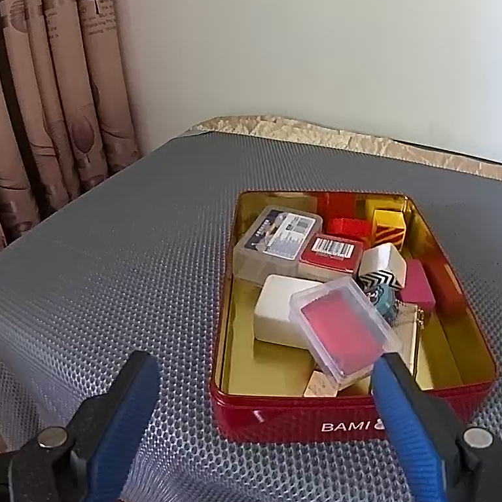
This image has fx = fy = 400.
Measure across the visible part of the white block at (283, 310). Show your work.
Real size ≈ 5.7 cm
Edges: (276, 344), (291, 277)
Apparent size = √((291 − 276)² + (344 − 277)²) = 69 px
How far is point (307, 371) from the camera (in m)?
0.295
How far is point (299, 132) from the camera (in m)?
0.707
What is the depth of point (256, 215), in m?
0.421
